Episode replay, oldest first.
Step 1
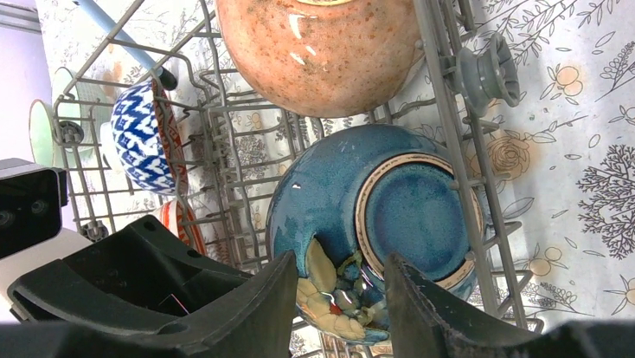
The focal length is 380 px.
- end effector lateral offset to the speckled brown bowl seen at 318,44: left by 1.1 cm
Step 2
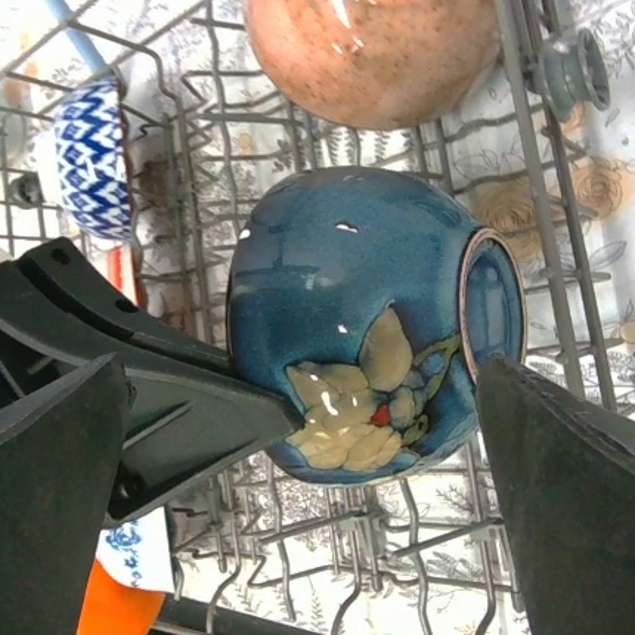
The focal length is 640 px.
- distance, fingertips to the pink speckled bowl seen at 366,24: 16.5 cm
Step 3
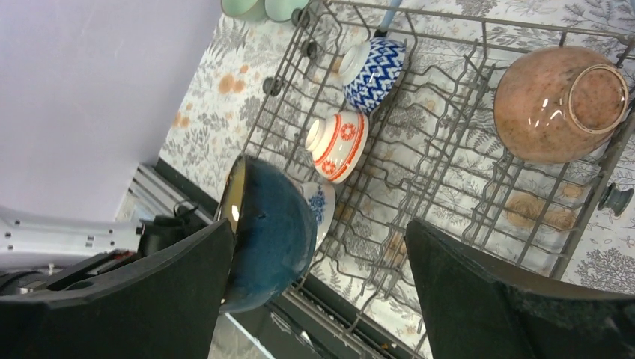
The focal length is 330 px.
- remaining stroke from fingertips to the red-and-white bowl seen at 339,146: 23.9 cm
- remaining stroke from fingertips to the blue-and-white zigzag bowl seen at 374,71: 31.0 cm
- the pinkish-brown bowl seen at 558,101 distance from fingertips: 29.6 cm
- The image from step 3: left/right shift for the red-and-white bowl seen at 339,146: right by 2.5 cm
